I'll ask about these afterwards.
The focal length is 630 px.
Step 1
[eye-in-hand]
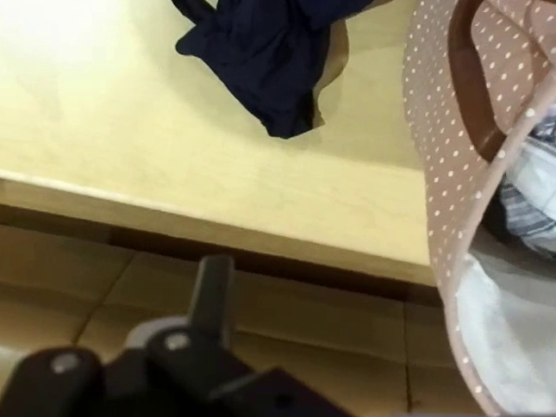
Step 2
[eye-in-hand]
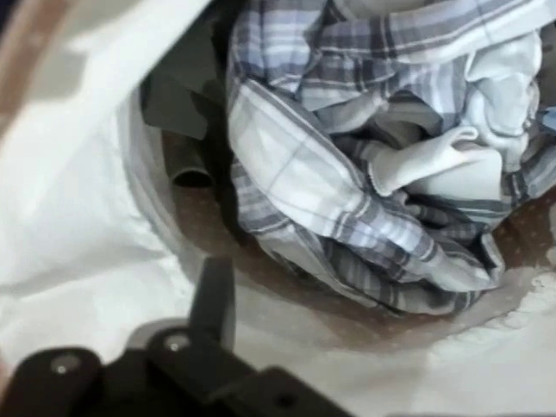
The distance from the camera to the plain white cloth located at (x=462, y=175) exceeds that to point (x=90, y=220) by 7.5 cm.
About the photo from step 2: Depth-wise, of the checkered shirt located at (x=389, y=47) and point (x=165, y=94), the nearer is the checkered shirt located at (x=389, y=47).
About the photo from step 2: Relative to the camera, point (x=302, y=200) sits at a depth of 38.7 cm.
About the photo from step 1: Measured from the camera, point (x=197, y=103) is 84.2 cm away.
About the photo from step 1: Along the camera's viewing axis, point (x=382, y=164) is 84.8 cm out.
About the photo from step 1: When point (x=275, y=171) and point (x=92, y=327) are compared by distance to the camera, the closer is point (x=275, y=171).
